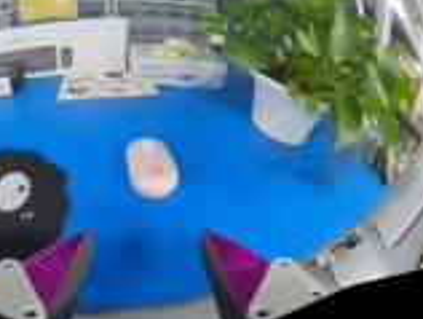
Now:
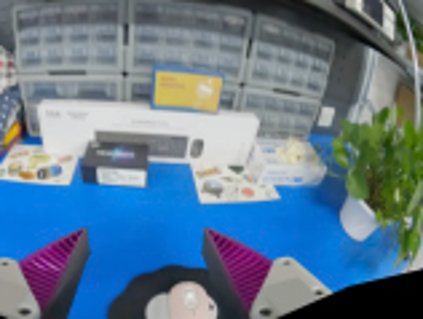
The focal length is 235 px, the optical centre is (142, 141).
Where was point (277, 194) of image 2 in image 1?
[155, 91]
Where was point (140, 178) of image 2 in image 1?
[5, 85]
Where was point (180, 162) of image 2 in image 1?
[54, 74]
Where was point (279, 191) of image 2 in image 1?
[160, 89]
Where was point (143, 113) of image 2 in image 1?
[14, 32]
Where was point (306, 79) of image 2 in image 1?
out of view
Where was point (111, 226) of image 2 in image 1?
out of view
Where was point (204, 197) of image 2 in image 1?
[64, 95]
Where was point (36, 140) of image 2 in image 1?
out of view
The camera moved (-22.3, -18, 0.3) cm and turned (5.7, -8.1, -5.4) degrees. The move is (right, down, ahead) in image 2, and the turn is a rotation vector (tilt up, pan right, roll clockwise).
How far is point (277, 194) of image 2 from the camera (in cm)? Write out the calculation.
Same point in image 1: (155, 91)
Lens distortion: too large to triangulate
Depth by eye ≈ 49.5 cm
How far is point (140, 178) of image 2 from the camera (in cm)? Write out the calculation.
Same point in image 1: (5, 85)
Lens distortion: too large to triangulate
Depth by eye ≈ 49.7 cm
